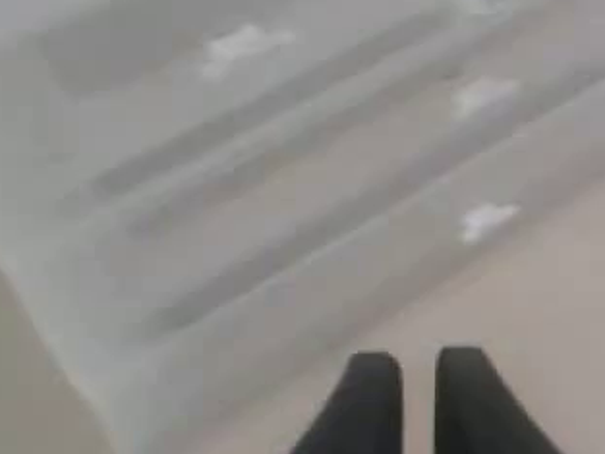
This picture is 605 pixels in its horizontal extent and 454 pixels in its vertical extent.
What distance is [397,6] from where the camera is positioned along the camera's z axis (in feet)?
1.090

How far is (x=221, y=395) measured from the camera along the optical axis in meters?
0.422

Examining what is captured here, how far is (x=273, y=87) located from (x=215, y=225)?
60 mm

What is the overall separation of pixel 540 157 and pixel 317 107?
14.4cm

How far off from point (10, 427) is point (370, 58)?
240 mm

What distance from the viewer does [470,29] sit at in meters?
0.360

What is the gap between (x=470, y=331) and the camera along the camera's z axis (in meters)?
0.441

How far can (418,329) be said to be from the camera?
44.6cm

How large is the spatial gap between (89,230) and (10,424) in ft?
0.528

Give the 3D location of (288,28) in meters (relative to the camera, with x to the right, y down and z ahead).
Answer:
(-0.004, -0.066, 0.314)

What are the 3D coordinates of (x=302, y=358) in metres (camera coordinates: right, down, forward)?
(0.000, 0.060, 0.440)

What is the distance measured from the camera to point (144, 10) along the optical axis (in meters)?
0.280

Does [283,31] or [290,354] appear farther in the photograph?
[290,354]

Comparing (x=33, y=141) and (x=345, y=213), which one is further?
(x=345, y=213)

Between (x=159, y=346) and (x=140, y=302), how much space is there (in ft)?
0.091

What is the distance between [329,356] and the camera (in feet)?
1.460

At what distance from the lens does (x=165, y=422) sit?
41.1 centimetres

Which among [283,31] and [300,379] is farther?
[300,379]

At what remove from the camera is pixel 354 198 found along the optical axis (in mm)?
391

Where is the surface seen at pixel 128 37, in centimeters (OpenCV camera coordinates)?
(-5.0, -5.5, 28.5)

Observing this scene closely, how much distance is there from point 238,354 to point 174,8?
0.174 m
